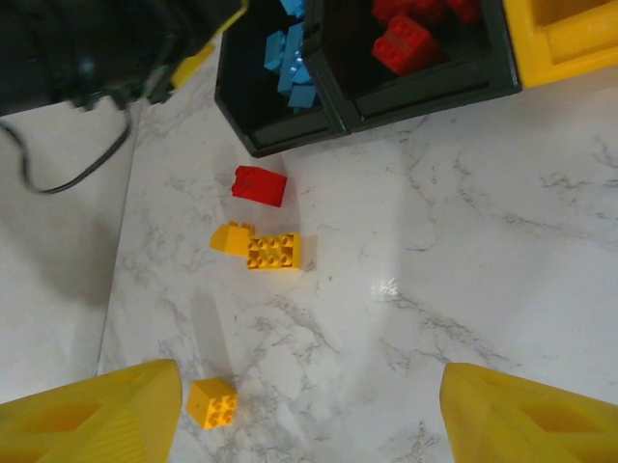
- Identify the one closer to the camera: the red lego near (259, 185) or pixel (468, 243).
- pixel (468, 243)
- how far away is pixel (468, 243) from the red lego near (259, 185)
Measure in inches.
- around 7.6 inches
- How far does pixel (216, 238) lie from the point of view of this shot (inches)?
- around 15.5 inches
- Estimate the camera's range to pixel (297, 50). Measure in inches.
- around 13.5 inches
